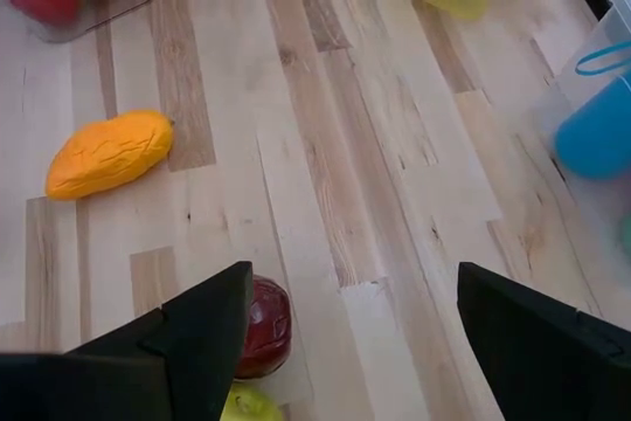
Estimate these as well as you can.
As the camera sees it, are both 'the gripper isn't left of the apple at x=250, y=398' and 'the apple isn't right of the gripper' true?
yes
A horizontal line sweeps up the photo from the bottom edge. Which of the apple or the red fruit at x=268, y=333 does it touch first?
the apple
